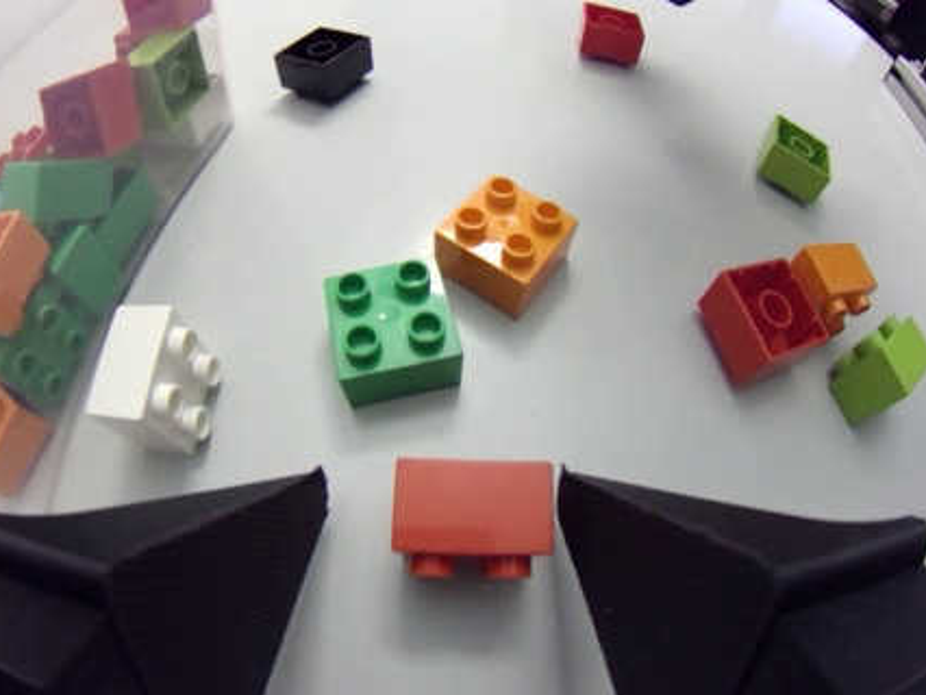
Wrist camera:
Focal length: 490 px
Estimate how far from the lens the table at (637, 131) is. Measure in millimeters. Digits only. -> 190
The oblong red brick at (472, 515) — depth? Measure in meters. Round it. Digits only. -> 0.09
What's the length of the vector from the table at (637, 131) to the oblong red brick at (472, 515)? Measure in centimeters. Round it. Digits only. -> 18
